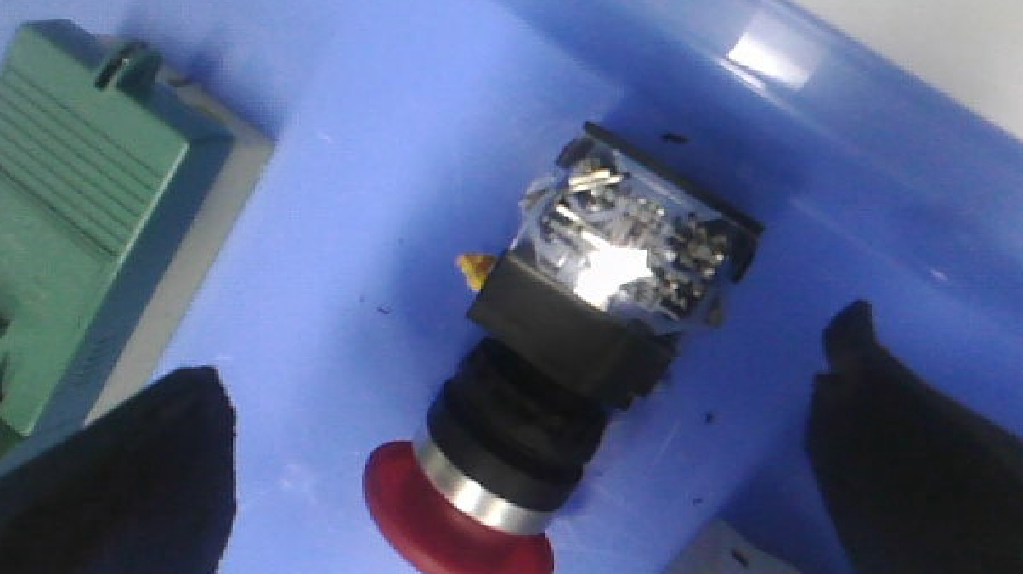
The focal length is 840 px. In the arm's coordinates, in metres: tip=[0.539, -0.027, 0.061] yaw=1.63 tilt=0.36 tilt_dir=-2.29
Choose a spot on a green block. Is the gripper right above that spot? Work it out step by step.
Green block: pixel (97, 167)
Spot straight below the gripper: (542, 426)
Gap right in the picture ≈ -0.076 m
Gap up in the picture ≈ 0.039 m
Picture right, in the arm's axes = (cos(yaw), sin(yaw)) = (cos(1.63), sin(1.63)) = (-0.059, 0.998)
Picture up, in the arm's axes = (-sin(yaw), cos(yaw)) = (-0.998, -0.059)
Move = gap right · picture right + gap up · picture up = -0.076 · (-0.059, 0.998) + 0.039 · (-0.998, -0.059) = (-0.034, -0.078) m
Goal = tip + move = (0.539, -0.027) + (-0.034, -0.078) = (0.505, -0.105) m
Distance to move = √((-0.034)² + (-0.078)²) = 0.085 m
Lined up (within 0.02 m)? 0.085 ≥ 0.02, so no
